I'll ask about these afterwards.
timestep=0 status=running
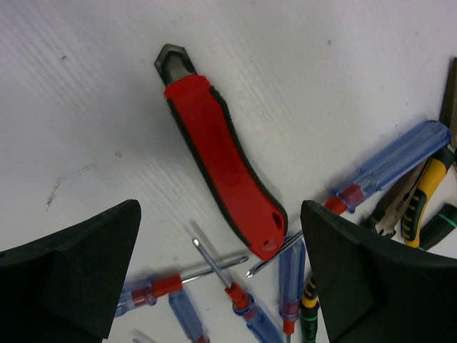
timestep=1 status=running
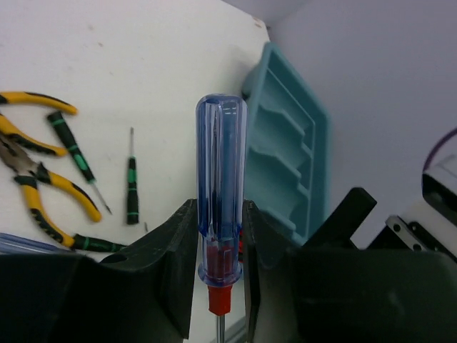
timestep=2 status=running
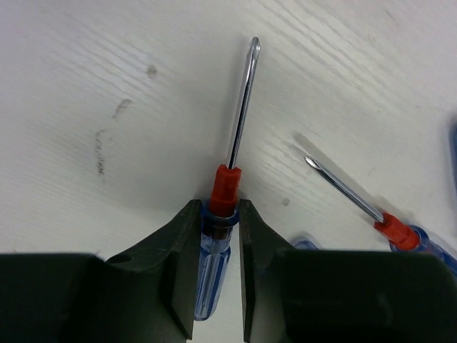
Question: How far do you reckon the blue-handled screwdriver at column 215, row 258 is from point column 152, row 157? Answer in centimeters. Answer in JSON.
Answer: {"value_cm": 6.2}

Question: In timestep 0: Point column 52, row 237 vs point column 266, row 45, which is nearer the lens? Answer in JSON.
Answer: {"value": "point column 52, row 237"}

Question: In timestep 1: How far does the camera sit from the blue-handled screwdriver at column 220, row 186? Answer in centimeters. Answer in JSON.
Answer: {"value_cm": 12.5}

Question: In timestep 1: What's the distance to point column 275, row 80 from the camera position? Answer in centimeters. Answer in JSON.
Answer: {"value_cm": 67.5}

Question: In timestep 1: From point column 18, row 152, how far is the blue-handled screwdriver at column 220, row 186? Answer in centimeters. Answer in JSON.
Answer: {"value_cm": 29.4}

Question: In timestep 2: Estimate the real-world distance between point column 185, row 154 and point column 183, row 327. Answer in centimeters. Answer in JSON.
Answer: {"value_cm": 7.5}

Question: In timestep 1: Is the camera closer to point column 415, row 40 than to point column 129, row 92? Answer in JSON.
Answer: {"value": false}

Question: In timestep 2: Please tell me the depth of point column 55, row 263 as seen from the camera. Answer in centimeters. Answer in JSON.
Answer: {"value_cm": 3.3}

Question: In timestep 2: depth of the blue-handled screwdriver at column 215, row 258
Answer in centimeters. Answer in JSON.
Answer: {"value_cm": 14.8}

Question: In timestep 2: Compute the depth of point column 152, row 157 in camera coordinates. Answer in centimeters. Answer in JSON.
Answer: {"value_cm": 13.6}

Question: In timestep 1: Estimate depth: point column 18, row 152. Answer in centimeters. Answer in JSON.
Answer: {"value_cm": 30.5}

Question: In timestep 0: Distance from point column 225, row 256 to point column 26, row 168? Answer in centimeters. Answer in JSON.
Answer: {"value_cm": 14.9}

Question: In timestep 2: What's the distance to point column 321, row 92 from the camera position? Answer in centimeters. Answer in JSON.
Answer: {"value_cm": 12.6}

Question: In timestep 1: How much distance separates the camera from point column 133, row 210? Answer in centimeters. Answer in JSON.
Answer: {"value_cm": 38.3}

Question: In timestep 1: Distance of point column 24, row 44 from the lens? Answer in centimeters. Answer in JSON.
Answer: {"value_cm": 34.5}

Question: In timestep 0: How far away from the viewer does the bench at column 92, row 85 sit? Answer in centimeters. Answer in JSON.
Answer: {"value_cm": 15.8}

